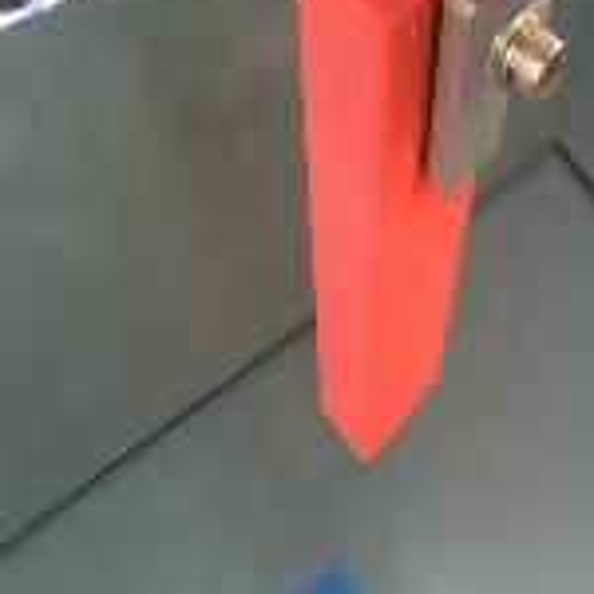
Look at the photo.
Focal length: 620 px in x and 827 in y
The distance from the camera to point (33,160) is 372 millimetres.
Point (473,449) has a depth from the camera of 414 millimetres.
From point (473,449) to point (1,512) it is 295 millimetres.
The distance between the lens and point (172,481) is 420 millimetres.
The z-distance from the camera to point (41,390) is 396 millimetres.
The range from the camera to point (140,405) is 419 millimetres.
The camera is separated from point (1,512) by 401 millimetres.
